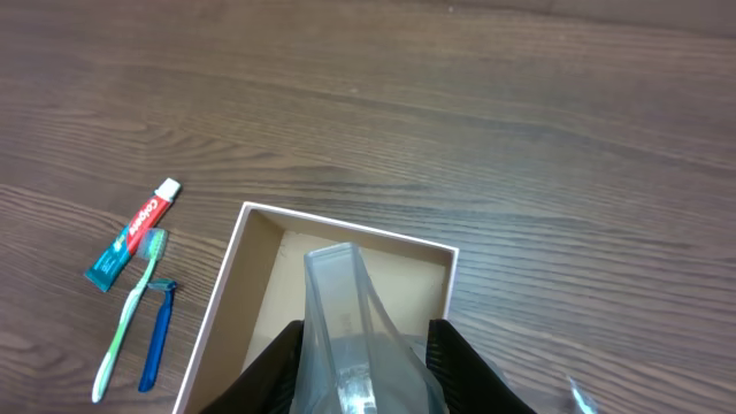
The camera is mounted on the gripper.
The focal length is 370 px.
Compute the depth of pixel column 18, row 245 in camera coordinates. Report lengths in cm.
~45.5 cm.
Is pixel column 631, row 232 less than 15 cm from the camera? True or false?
False.
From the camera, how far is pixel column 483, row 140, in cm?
~42.2 cm.
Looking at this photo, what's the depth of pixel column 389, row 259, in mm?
~394 mm.
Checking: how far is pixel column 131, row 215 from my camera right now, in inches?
~17.7 in.
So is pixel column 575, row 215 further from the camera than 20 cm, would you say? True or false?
True.
